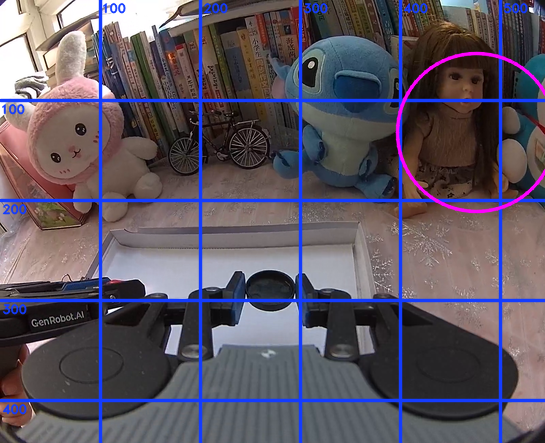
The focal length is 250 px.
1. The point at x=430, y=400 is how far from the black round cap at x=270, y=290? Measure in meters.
~0.112 meters
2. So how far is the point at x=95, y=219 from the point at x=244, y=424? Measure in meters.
~0.449 meters
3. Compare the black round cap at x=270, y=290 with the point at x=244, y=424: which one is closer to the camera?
the point at x=244, y=424
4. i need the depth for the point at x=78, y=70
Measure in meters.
~0.237 meters
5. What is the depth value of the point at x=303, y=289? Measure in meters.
~0.107 meters
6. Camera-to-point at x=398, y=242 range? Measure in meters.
~0.242 meters
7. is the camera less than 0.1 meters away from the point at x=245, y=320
no
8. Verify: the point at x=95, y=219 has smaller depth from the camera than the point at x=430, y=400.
no
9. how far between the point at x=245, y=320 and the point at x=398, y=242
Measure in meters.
~0.173 meters
